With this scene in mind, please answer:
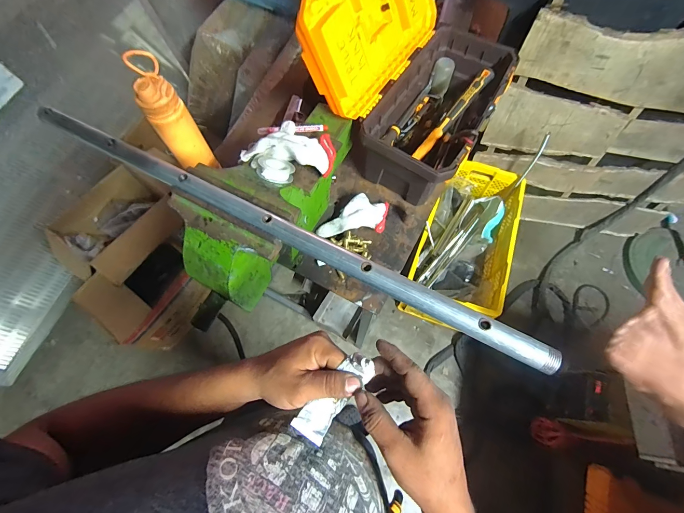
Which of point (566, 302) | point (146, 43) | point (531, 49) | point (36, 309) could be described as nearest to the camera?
point (531, 49)

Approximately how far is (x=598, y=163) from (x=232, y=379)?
159.3 centimetres

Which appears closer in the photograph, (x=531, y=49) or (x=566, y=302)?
(x=531, y=49)

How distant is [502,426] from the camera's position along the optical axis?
1307 millimetres

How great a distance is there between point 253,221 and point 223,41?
3.947ft

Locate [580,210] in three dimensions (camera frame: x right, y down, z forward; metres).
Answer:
(1.151, -0.224, 1.498)

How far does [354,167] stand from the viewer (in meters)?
0.795

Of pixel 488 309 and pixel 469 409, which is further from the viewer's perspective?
pixel 469 409

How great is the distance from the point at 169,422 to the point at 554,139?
1.504 metres

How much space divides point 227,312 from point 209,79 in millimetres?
1068

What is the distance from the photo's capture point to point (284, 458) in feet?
0.911

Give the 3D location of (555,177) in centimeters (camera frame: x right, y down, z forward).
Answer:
(94.3, -34.8, 137.8)

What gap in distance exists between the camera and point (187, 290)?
1222mm

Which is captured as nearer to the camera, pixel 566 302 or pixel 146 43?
pixel 566 302

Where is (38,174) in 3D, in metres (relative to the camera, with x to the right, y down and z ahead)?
(-1.215, -0.329, 1.244)

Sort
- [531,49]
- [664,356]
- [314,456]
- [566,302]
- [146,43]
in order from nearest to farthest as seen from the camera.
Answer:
1. [314,456]
2. [664,356]
3. [531,49]
4. [566,302]
5. [146,43]

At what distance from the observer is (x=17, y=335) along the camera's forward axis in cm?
122.5

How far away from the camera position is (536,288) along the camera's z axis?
1.499m

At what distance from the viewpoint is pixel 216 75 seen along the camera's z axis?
139.4cm

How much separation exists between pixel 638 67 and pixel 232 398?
4.724 ft

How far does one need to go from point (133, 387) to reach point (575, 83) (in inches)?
57.25

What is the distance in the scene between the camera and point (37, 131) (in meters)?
1.179

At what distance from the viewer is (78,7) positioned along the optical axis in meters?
1.223
